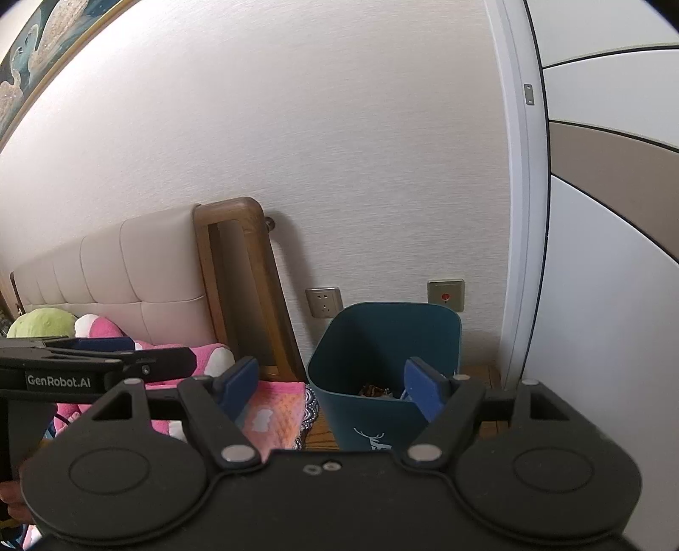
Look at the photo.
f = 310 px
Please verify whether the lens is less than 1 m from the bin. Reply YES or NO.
YES.
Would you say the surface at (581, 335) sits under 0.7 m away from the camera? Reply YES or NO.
YES.
